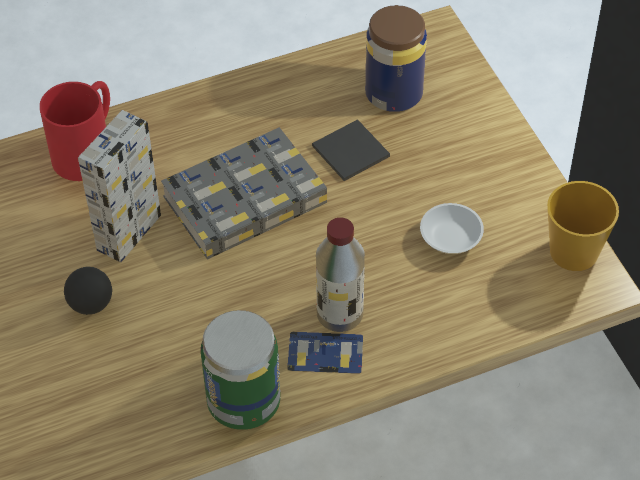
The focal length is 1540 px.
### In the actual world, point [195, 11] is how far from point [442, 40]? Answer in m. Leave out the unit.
1.17

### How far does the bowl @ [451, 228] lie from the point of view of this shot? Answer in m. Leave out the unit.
1.90

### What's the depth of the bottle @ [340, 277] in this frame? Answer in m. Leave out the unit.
1.72

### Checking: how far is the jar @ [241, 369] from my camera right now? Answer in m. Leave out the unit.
1.63

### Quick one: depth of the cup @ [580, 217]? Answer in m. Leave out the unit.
1.87

